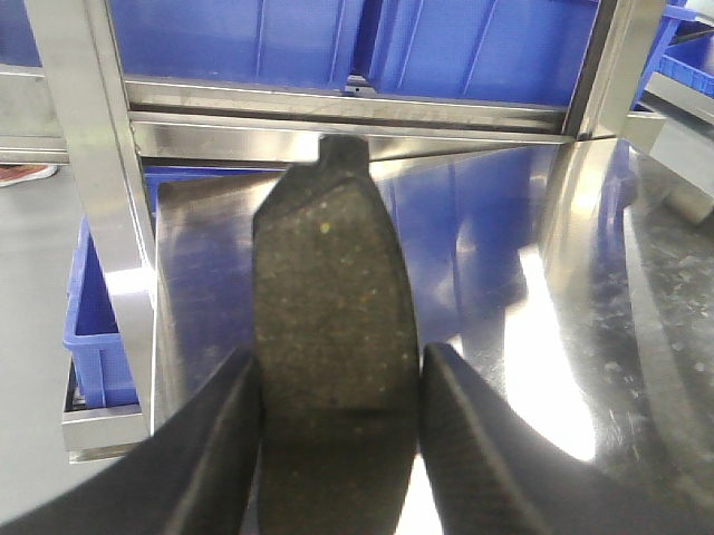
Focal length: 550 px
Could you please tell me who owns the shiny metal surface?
I can't tell from the photo.

Estimate the distance between the camera and the spot at [45, 455]. (Unit: cm) Roughly is fine. Don't use digits.
One hundred twenty-three centimetres.

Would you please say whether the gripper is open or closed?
Partly open, with a gap between its fingers.

Please tell me the depth of the spot at [393, 308] as seen from the camera. (Unit: cm) Roughly is fine. Don't use digits.
Eleven centimetres.

the depth at the spot at [536, 75] (cm)? Roughly is fine. Don't use digits.
Seventy-seven centimetres.

What is the distance between the camera and the steel table at [536, 290] (cm)? Roughly is fine. Don't use digits.
Forty-eight centimetres.

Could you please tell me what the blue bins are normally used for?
They are normally used for storing and sorting items.

